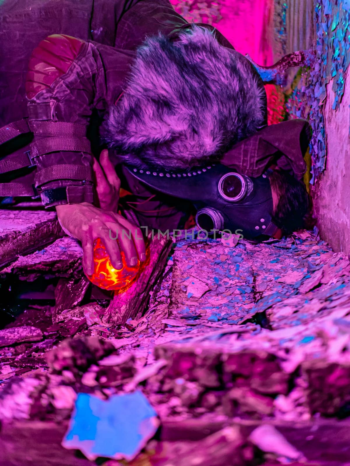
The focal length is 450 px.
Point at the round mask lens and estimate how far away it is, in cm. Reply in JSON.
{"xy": [209, 219], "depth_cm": 98.8}
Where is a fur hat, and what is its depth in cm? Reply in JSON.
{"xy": [185, 102], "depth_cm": 83.4}
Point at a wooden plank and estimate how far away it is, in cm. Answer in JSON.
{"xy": [140, 286], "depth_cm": 83.9}
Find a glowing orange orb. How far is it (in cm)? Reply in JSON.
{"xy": [109, 271], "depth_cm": 76.8}
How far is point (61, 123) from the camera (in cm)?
81.2
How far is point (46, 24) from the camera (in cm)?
93.4
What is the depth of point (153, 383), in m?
0.519
